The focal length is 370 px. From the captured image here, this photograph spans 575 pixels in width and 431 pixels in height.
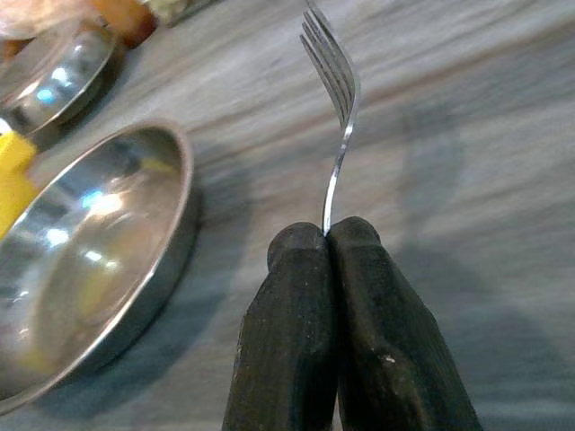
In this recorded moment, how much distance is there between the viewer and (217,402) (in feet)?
0.385

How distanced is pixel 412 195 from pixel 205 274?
0.087 m

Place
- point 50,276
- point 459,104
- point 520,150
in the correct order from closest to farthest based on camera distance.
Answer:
point 520,150
point 459,104
point 50,276

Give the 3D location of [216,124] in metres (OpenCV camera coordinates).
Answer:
(-0.041, -0.049, 0.208)

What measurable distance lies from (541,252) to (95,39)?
431mm

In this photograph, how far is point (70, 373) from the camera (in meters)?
0.131

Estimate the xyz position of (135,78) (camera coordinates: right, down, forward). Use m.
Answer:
(-0.136, -0.118, 0.327)

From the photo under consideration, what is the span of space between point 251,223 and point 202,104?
0.112 m

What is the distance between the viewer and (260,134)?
0.184 metres

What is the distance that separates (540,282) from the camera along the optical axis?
0.092m

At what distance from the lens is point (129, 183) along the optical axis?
0.214 metres

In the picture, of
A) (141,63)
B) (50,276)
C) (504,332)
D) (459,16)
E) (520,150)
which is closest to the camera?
(504,332)

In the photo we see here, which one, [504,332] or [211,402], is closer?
[504,332]

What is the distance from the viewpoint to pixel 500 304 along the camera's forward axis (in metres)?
0.093

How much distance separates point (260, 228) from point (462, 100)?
3.59 inches

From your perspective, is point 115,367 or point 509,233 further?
point 115,367

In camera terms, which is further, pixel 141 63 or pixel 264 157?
pixel 141 63

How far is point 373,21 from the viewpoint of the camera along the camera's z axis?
7.43 inches

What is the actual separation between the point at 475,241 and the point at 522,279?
16mm

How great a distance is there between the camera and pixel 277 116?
18.6cm

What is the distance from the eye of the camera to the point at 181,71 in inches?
11.17

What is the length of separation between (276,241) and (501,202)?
6.9 cm

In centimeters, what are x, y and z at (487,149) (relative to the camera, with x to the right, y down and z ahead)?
(6.6, -2.0, 11.9)
